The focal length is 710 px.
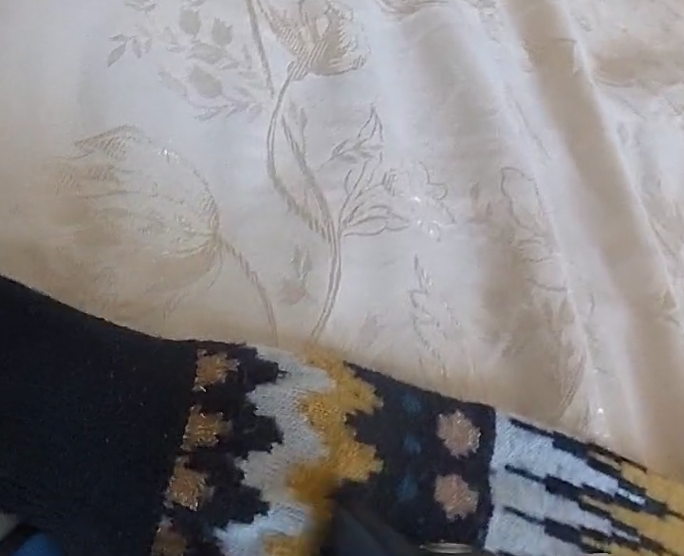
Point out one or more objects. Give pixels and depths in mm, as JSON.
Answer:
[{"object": "outstretched sleeve", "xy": [214, 479], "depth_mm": 144}]

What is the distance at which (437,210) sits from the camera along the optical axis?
0.24 m

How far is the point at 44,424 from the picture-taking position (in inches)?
5.21

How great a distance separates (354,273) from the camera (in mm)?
208

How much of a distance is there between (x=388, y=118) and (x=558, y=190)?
0.09 metres

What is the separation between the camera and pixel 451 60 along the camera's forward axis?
0.31 metres

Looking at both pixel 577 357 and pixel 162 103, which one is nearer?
pixel 162 103

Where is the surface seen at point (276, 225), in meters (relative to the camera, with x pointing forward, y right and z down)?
(0.204, -0.019, -0.015)

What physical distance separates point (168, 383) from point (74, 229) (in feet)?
0.17

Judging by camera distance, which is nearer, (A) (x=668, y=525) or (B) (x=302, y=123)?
(A) (x=668, y=525)

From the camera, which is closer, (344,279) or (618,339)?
(344,279)

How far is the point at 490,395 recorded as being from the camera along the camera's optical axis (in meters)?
0.21

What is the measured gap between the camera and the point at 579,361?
23.1 cm

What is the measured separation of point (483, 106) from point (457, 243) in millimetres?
93

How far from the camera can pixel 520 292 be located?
0.785ft

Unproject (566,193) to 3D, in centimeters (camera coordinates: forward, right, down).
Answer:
(30.5, 10.1, -3.9)

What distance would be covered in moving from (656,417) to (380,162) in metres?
0.14

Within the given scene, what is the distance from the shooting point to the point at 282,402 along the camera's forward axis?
0.16 metres
